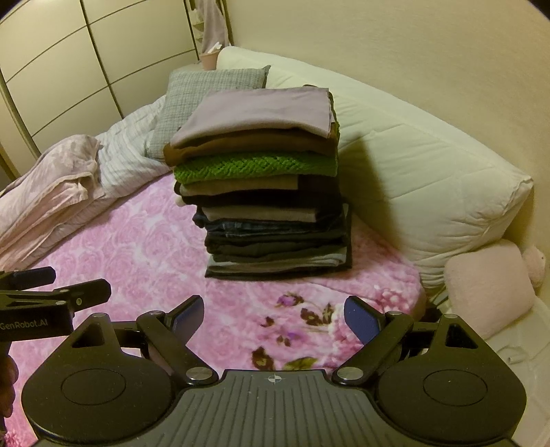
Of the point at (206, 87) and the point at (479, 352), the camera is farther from the point at (206, 87).
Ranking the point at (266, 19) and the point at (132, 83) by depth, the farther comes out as the point at (132, 83).
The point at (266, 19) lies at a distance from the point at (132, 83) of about 150.5 cm.
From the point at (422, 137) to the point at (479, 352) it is 53.9 cm.
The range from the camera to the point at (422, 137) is 46.2 cm.
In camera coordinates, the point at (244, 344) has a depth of 51.4 cm.
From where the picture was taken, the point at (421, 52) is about 49.0 cm away.
